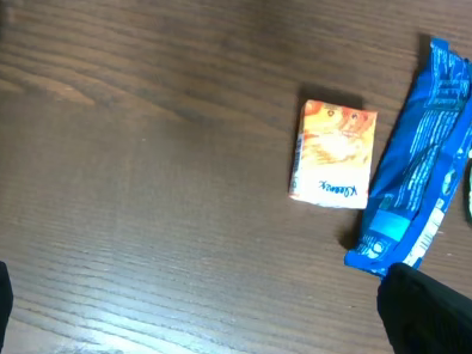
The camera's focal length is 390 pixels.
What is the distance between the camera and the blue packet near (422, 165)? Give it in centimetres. 28.5
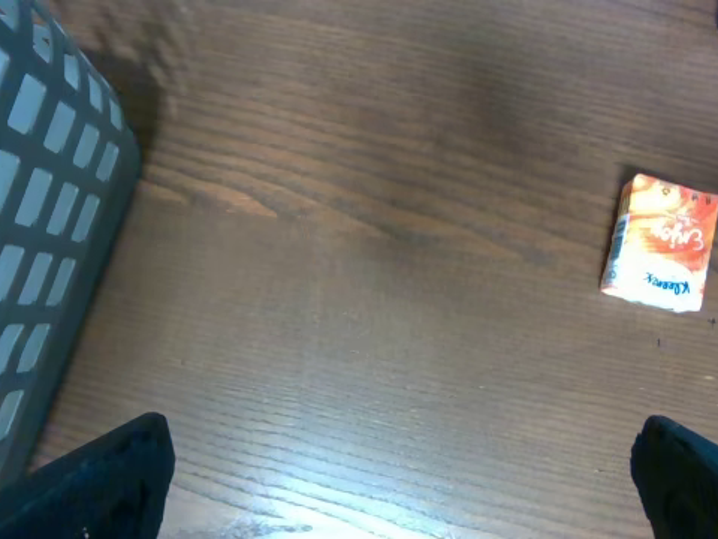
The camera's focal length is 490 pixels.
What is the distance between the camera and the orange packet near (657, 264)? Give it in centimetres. 29.3
